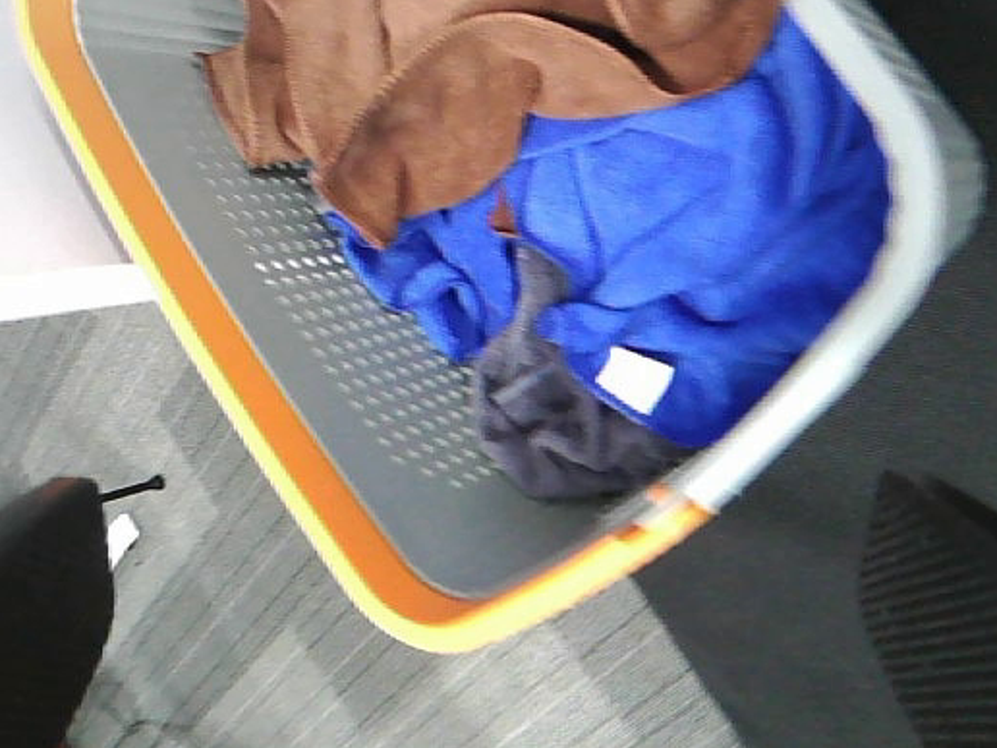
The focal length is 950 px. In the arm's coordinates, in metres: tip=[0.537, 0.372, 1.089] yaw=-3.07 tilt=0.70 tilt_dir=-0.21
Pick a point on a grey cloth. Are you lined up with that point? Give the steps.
Grey cloth: at (549, 422)
Where the gripper would land if lowered straight down: (867, 336)
Gap right in the image ≈ -0.163 m
Gap up in the image ≈ -0.084 m
Image right, in the arm's axes = (cos(yaw), sin(yaw)) = (cos(-3.07), sin(-3.07)) = (-0.997, -0.072)
Image up, in the arm's axes = (-sin(yaw), cos(yaw)) = (0.072, -0.997)
Move = gap right × image right + gap up × image up = -0.163 × (-0.997, -0.072) + (-0.084) × (0.072, -0.997) = (0.156, 0.095) m
Target = tip + move = (0.537, 0.372) + (0.156, 0.095) = (0.693, 0.467) m
Distance to move = √(0.156² + 0.095²) = 0.183 m
Lined up (within 0.02 m)? 0.183 ≥ 0.02, so no
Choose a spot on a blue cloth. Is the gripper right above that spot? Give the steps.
Blue cloth: at (723, 240)
Where the gripper would land if lowered straight down: (867, 336)
Gap right in the image ≈ -0.086 m
Gap up in the image ≈ 0.007 m
Image right, in the arm's axes = (cos(yaw), sin(yaw)) = (cos(-3.07), sin(-3.07)) = (-0.997, -0.072)
Image up, in the arm's axes = (-sin(yaw), cos(yaw)) = (0.072, -0.997)
Move = gap right × image right + gap up × image up = -0.086 × (-0.997, -0.072) + 0.007 × (0.072, -0.997) = (0.086, -0.001) m
Target = tip + move = (0.537, 0.372) + (0.086, -0.001) = (0.623, 0.371) m
Distance to move = √(0.086² + (-0.001)²) = 0.086 m
Lined up (within 0.02 m)? 0.086 ≥ 0.02, so no
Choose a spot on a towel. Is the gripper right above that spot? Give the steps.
Towel: at (455, 28)
Where the gripper would land if lowered straight down: (867, 336)
Gap right in the image ≈ -0.190 m
Gap up in the image ≈ 0.089 m
Image right, in the arm's axes = (cos(yaw), sin(yaw)) = (cos(-3.07), sin(-3.07)) = (-0.997, -0.072)
Image up, in the arm's axes = (-sin(yaw), cos(yaw)) = (0.072, -0.997)
Move = gap right × image right + gap up × image up = -0.190 × (-0.997, -0.072) + 0.089 × (0.072, -0.997) = (0.196, -0.075) m
Target = tip + move = (0.537, 0.372) + (0.196, -0.075) = (0.733, 0.297) m
Distance to move = √(0.196² + (-0.075)²) = 0.210 m
Lined up (within 0.02 m)? 0.210 ≥ 0.02, so no
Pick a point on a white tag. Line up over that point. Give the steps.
White tag: at (636, 377)
Where the gripper would land if lowered straight down: (867, 336)
Gap right in the image ≈ -0.120 m
Gap up in the image ≈ -0.055 m
Image right, in the arm's axes = (cos(yaw), sin(yaw)) = (cos(-3.07), sin(-3.07)) = (-0.997, -0.072)
Image up, in the arm's axes = (-sin(yaw), cos(yaw)) = (0.072, -0.997)
Move = gap right × image right + gap up × image up = -0.120 × (-0.997, -0.072) + (-0.055) × (0.072, -0.997) = (0.116, 0.063) m
Target = tip + move = (0.537, 0.372) + (0.116, 0.063) = (0.653, 0.435) m
Distance to move = √(0.116² + 0.063²) = 0.132 m
Lined up before moving (within 0.02 m)? 0.132 ≥ 0.02, so no
